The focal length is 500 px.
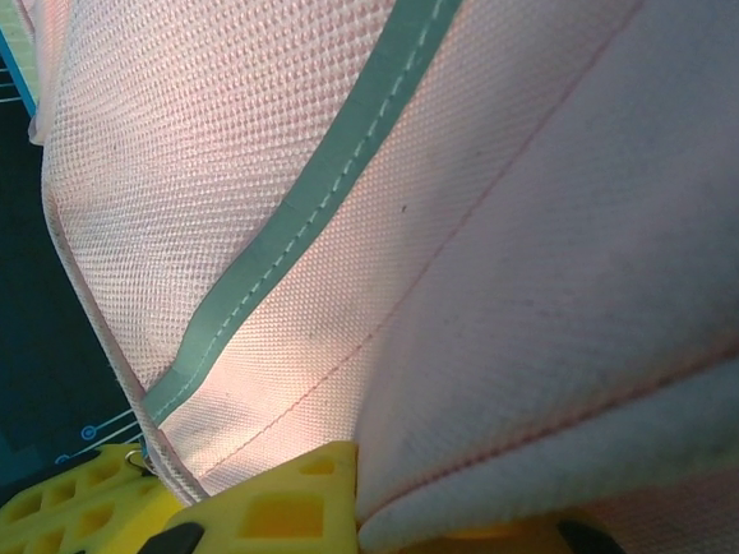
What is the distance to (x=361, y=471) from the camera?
78mm

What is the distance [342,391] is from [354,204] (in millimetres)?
35

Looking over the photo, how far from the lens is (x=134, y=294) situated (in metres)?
0.121

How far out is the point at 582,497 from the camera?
0.179ft

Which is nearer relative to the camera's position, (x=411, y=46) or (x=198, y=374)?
(x=411, y=46)

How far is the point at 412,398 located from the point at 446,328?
0.039ft

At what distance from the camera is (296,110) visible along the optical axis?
82 millimetres

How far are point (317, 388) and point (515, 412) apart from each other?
0.158ft

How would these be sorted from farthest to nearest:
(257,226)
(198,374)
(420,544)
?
(198,374) → (257,226) → (420,544)

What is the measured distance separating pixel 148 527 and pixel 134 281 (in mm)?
70

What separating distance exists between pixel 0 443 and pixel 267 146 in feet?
2.279

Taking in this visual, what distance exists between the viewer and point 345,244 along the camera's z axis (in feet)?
0.281

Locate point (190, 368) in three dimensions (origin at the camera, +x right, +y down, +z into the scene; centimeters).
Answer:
(-4.2, 2.2, 11.7)

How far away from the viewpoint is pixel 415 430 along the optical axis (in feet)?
0.230

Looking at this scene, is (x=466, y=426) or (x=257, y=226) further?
(x=257, y=226)

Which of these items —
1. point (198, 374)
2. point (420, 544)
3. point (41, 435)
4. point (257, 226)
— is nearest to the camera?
point (420, 544)

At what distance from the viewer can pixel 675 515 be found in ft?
0.209

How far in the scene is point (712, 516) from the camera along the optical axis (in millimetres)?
62

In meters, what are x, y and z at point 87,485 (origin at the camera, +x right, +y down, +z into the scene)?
(-0.089, 0.066, 0.155)

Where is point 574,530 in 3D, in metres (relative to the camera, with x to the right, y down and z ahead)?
(0.025, 0.031, 0.060)

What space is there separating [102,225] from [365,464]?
3.49 inches

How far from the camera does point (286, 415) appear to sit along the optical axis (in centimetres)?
10.4
